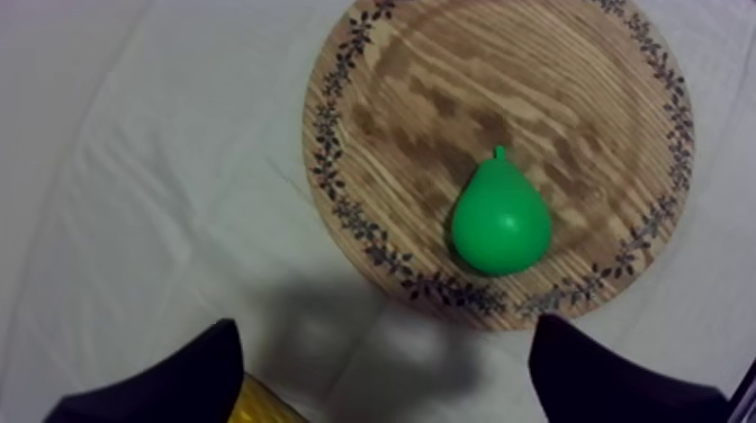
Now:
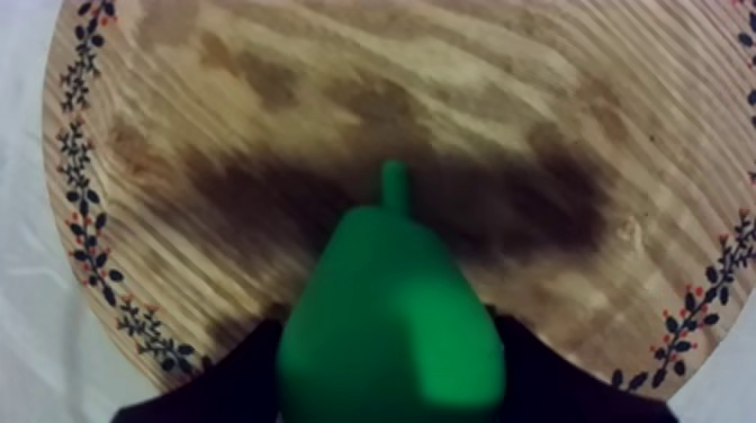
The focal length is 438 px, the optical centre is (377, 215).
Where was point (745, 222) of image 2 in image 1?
[664, 196]
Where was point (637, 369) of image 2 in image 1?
[605, 265]
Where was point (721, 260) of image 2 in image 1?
[650, 213]
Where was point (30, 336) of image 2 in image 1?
[242, 225]
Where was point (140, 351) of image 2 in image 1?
[343, 227]
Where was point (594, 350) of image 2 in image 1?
[582, 250]
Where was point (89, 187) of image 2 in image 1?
[334, 136]
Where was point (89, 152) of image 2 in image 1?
[338, 118]
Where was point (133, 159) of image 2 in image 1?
[365, 127]
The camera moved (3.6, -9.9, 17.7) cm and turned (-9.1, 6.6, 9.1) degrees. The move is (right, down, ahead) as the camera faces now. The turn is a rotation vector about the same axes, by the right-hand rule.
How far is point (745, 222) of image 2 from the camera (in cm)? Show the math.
Same point in image 1: (664, 196)
Lens distortion: too large to triangulate
Depth ≈ 13.1 cm
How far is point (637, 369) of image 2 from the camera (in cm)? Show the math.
Same point in image 1: (605, 265)
Lens distortion: too large to triangulate
Depth ≈ 14.7 cm
